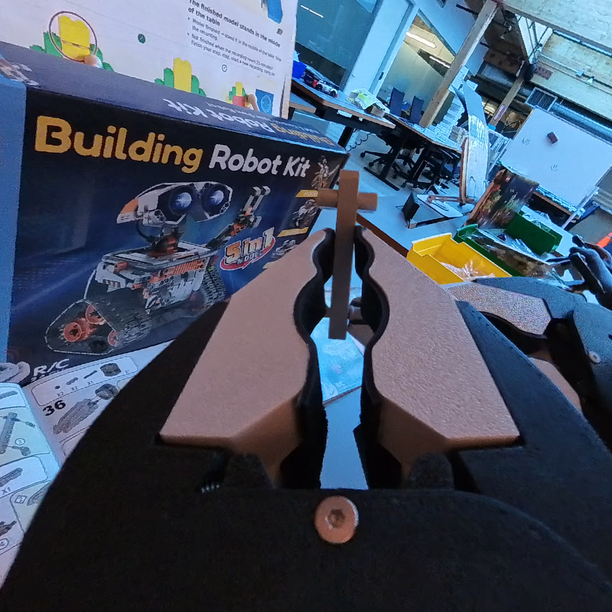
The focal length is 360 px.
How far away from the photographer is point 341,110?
2.365 metres

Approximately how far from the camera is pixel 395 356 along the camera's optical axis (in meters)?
0.080

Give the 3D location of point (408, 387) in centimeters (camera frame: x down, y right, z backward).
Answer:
(1.6, 2.1, -7.3)

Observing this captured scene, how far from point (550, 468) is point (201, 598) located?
53 millimetres

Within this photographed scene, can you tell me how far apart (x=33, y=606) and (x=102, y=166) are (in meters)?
0.210

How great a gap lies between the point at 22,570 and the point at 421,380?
0.066 meters

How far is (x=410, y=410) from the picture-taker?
6.9 centimetres

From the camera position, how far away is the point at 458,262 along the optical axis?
0.747 metres

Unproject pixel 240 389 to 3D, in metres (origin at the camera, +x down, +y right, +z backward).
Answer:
(0.016, -0.012, -0.077)

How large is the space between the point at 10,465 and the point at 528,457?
0.288 meters

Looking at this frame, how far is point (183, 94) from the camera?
25.6 cm

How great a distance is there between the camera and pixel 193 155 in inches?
9.47

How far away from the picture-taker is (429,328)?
0.085m

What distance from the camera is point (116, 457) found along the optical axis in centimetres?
6.9

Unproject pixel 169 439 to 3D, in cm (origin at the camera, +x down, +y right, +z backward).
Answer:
(2.3, -2.3, -7.1)

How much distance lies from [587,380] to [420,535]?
5.99 inches

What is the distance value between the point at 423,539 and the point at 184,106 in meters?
0.265

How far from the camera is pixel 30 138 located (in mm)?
181
